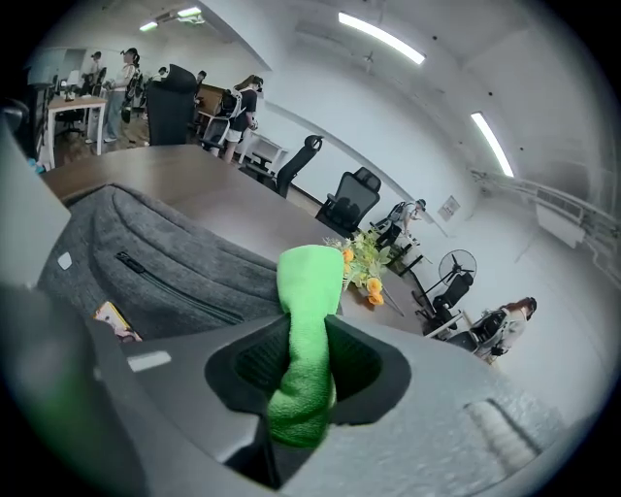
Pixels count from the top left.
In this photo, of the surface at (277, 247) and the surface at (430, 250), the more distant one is the surface at (430, 250).
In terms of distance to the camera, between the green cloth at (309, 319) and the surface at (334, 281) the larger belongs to the surface at (334, 281).
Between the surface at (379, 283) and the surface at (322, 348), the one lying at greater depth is the surface at (379, 283).
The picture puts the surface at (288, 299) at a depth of 10.7 centimeters.
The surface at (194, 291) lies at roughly 12.3 centimeters from the camera.
